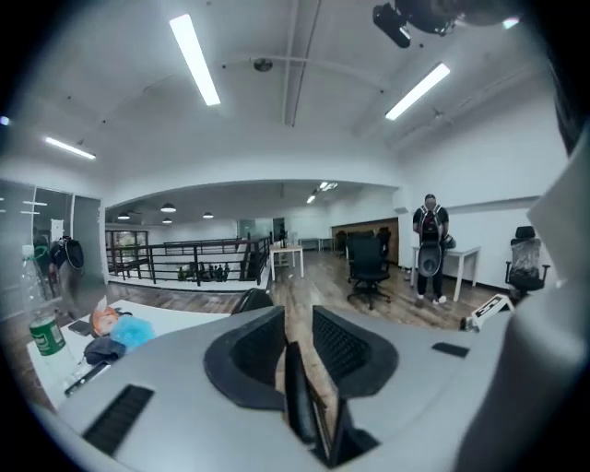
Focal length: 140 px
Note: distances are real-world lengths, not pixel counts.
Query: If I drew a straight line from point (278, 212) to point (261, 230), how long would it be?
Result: Going straight from point (278, 212) to point (261, 230) covers 1.0 meters.
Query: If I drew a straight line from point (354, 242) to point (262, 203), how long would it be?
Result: Going straight from point (354, 242) to point (262, 203) covers 3.7 meters.
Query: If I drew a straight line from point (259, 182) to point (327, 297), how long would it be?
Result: Going straight from point (259, 182) to point (327, 297) covers 2.6 meters.
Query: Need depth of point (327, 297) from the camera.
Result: The distance from the camera to point (327, 297) is 2.3 meters.
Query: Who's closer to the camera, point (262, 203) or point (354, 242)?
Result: Checking point (262, 203) against point (354, 242), the one with less depth is point (354, 242).
